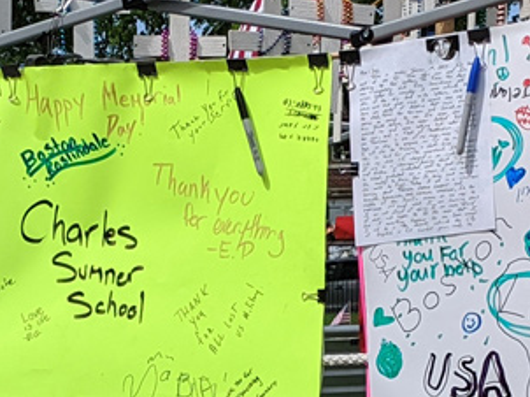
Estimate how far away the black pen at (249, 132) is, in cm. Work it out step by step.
Edge pixels: (237, 86), (263, 179)
Physical span across the line of sight ≈ 30.7 cm
Span in pixels = √((263 - 237)² + (179 - 86)²) = 97 px
Focal length ≈ 1610 px
Depth = focal length × physical span / span in pixels = 1610 × 30.7 / 97 = 509.6 cm
